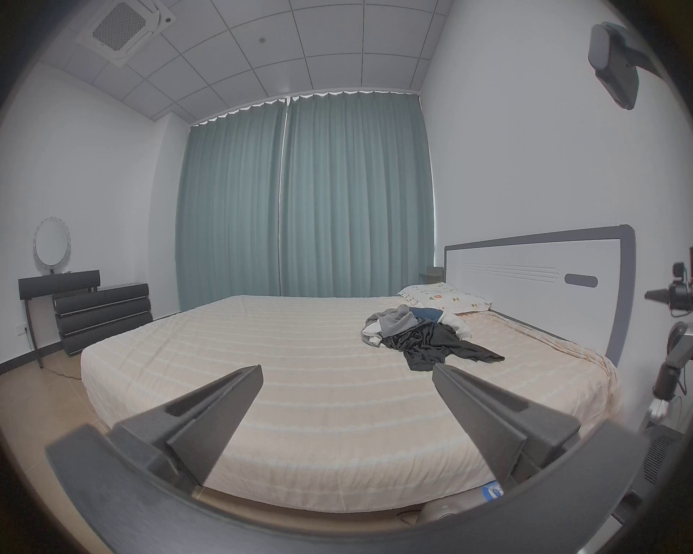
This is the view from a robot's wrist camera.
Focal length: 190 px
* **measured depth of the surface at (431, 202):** 1.877 m
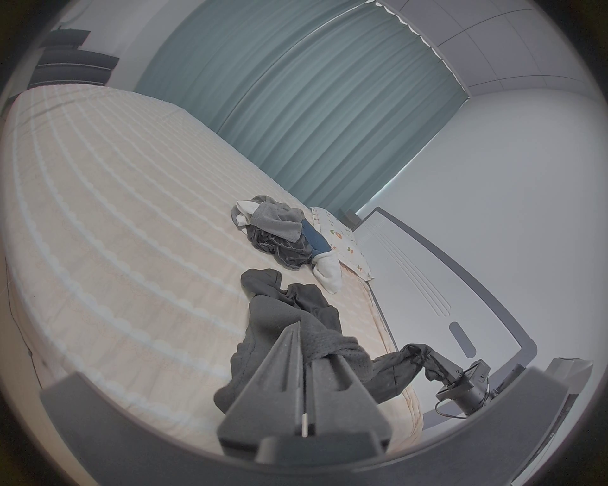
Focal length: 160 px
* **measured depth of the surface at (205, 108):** 1.263 m
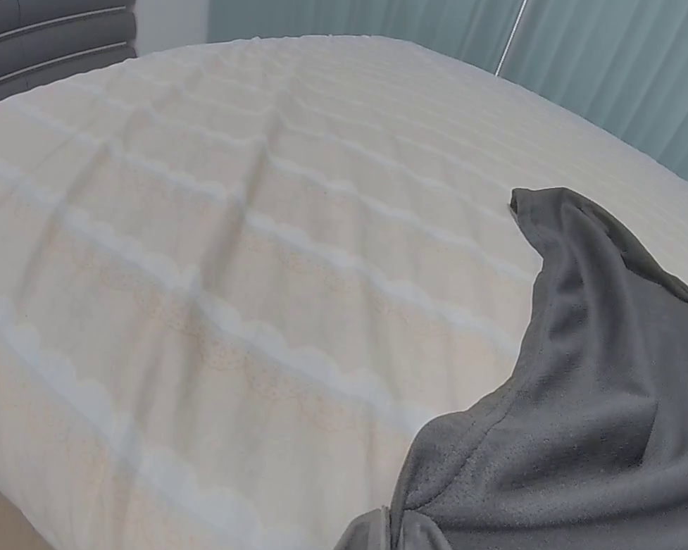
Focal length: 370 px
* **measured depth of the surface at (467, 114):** 0.556 m
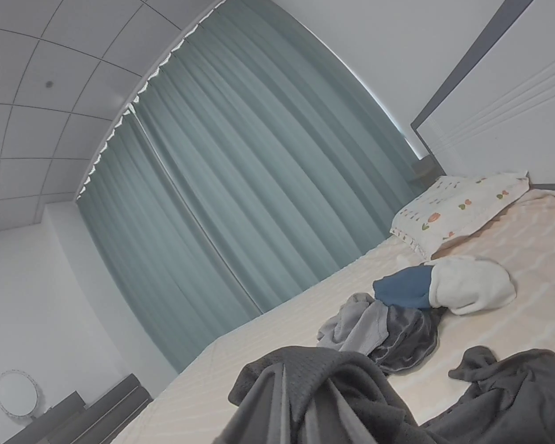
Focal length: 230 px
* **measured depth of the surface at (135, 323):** 2.407 m
